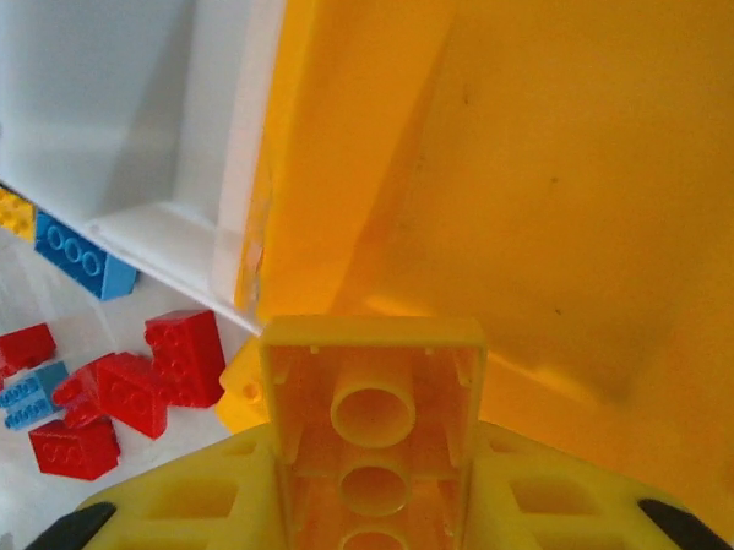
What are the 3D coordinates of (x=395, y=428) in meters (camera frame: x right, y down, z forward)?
(0.004, 0.024, 0.075)

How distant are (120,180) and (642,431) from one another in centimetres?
22.8

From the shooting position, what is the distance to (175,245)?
20.5 cm

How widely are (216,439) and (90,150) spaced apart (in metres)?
0.17

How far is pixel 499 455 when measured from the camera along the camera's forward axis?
7.6cm

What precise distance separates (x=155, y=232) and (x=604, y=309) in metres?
0.18

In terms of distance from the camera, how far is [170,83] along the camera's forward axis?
0.699 ft

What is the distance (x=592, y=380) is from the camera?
0.17 meters

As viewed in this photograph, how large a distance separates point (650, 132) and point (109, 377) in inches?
11.23

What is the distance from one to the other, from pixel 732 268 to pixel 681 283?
13 mm

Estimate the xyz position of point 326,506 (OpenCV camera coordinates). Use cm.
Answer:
(-0.7, 4.1, 8.6)

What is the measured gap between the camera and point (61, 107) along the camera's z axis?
0.18 meters

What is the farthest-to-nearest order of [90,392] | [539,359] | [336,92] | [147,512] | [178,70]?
[90,392]
[178,70]
[539,359]
[336,92]
[147,512]

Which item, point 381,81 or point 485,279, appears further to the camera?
point 485,279

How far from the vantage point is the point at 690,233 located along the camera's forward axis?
0.477 feet

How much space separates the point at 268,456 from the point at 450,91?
0.451ft

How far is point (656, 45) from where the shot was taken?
0.14 metres

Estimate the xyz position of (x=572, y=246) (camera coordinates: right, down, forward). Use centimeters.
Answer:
(6.9, -1.0, 16.2)

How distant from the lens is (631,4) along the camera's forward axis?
0.454 ft

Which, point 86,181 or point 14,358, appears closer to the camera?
point 86,181

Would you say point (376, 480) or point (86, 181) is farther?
point (86, 181)

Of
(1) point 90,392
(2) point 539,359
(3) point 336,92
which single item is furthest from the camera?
(1) point 90,392

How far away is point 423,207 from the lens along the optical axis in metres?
0.18
